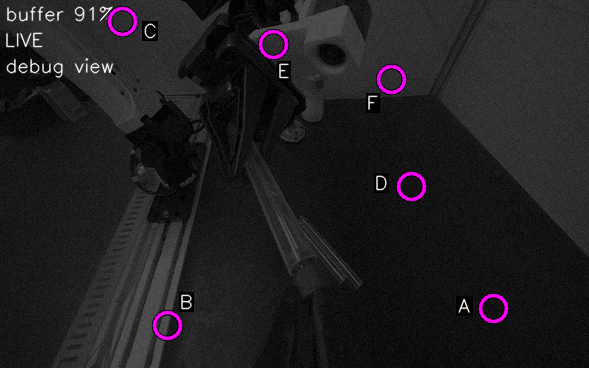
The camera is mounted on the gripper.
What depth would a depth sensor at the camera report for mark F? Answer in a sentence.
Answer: Mark F sits about 68.0 centimeters away.
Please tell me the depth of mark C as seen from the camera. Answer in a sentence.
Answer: Its depth is about 52.5 centimeters.
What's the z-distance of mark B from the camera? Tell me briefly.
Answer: Close to 29.0 centimeters.
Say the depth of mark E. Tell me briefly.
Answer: 16.4 centimeters from the camera.
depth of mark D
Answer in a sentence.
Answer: I'd estimate 47.5 centimeters.
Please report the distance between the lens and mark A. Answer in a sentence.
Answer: I'd estimate 32.5 centimeters.
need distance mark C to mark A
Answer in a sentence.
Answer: They're about 96.9 centimeters apart.
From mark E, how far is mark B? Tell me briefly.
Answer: About 35.8 centimeters apart.
